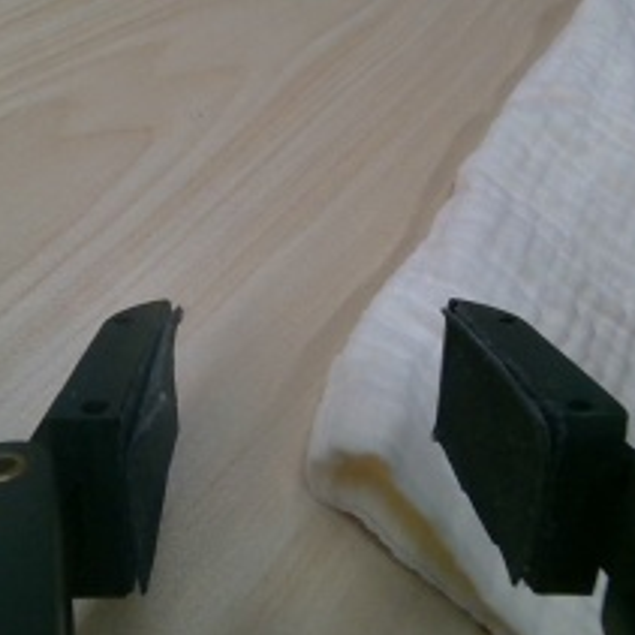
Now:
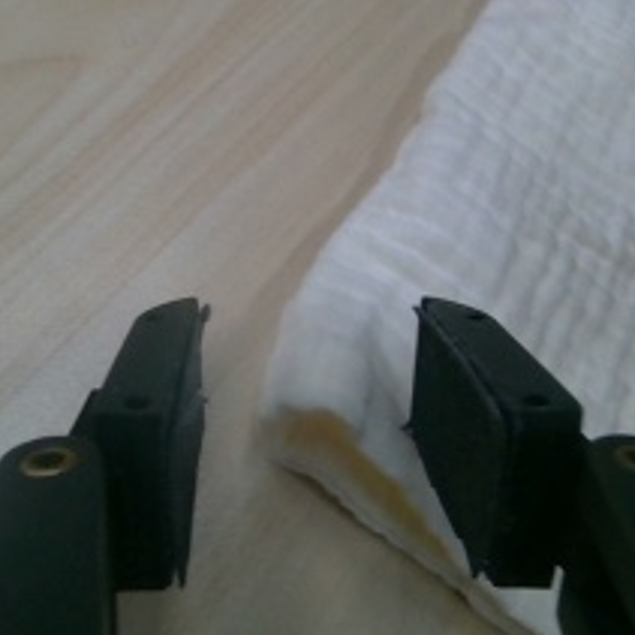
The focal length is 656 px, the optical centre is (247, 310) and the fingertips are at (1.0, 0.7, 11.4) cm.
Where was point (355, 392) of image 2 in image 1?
[396, 437]
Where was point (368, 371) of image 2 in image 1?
[407, 418]
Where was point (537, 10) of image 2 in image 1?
[561, 96]
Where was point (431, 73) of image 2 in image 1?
[464, 152]
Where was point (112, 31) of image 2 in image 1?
[180, 106]
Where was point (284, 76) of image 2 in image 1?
[331, 151]
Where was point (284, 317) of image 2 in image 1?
[332, 370]
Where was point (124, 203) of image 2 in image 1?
[189, 260]
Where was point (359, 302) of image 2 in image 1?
[399, 359]
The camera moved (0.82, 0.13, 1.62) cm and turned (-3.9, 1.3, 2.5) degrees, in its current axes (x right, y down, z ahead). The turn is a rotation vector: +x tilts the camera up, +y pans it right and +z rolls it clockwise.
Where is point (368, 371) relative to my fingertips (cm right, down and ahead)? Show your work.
In image 1: (407, 418)
Lens distortion: small
With the camera's turn undone = (407, 418) rotated by (3.9, -1.3, -2.5) degrees = (394, 366)
Disparity in x = 394 − 368 = 26 px
Pixels from centre = 394 − 247 = 147 px
Depth = (focal length × move right − pixels from centre × move ahead) / disparity = (656 × 0.82 − 147 × 1.62) / 26 = (537.92 − 238.14) / 26 = 299.78 / 26 = 11.5 cm
Right of the camera = (x − centre x) × depth / focal length = (368 − 247) × 11.5 / 656 = 2.1 cm
Down from the camera = (y − centre y) × depth / focal length = (371 − 310) × 11.5 / 656 = 1.1 cm
From the fingertips = (right, down, depth) − fingertips = (2.1, 1.1, 11.5) − (1.0, 0.7, 11.4) = (1.1, 0.4, 0.1) cm
Between the fingers? yes
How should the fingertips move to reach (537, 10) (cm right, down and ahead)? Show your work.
In image 1: (561, 96)
Lens distortion: small, but the shift is too small to rely on once the turn is undone
Depth ≈ 21.2 cm
Right of the camera ≈ 9.5 cm
Down from the camera ≈ -9.8 cm
From the fingertips = (right, down, depth) − fingertips = (9.5, -9.8, 21.2) − (1.0, 0.7, 11.4) = (8.5, -10.5, 9.8) cm
Between the fingers? no
